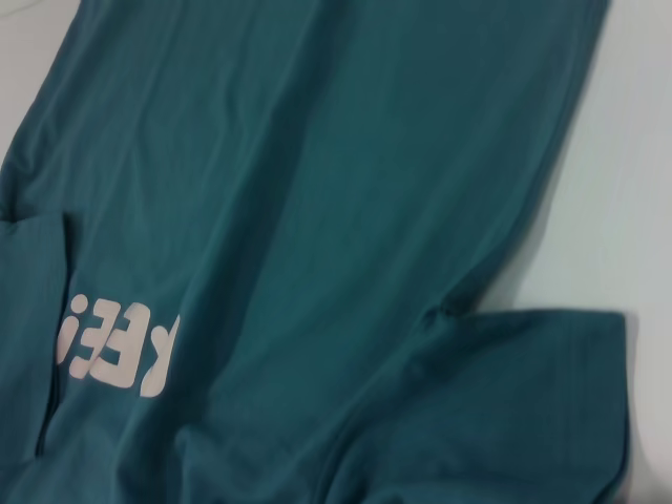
[request] Can you tell how far the spot at 573,161 is from the camera?
Options: 10.6 inches | 6.5 inches
[reply] 10.6 inches
[request] Distance between the spot at 273,342 and the spot at 573,161 please
Options: 45.9 inches | 24.1 inches | 6.6 inches | 12.6 inches
[reply] 6.6 inches
[request] How far off is the spot at 329,209 from whoever took this picture?
Options: 24.4 inches | 13.2 inches
[reply] 13.2 inches
[request] Depth of the spot at 405,205 from the viewer?
Options: 12.1 inches | 30.5 inches | 19.3 inches
[reply] 12.1 inches
[request] camera to the spot at 636,173 distance pls
Options: 10.0 inches | 18.8 inches | 35.6 inches
[reply] 10.0 inches
[request] Which one is more in the foreground, the spot at 549,303 or the spot at 273,342?
Options: the spot at 273,342 | the spot at 549,303
[reply] the spot at 549,303
[request] Quick sanity check: the spot at 395,417 more than 6 inches out from the camera?
Options: Yes | No
[reply] Yes
